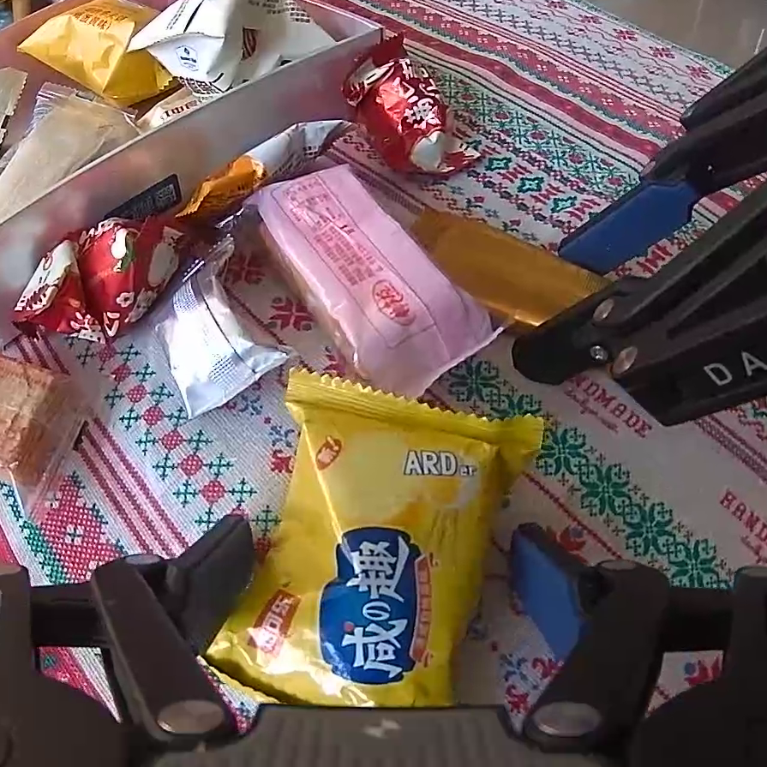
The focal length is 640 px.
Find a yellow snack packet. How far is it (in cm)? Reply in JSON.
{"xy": [356, 608], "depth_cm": 12.1}
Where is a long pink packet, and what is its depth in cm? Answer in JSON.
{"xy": [384, 303], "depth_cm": 17.4}
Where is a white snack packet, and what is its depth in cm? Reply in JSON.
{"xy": [222, 36], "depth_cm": 20.2}
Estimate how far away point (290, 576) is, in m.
0.129
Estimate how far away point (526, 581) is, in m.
0.126
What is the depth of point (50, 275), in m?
0.176
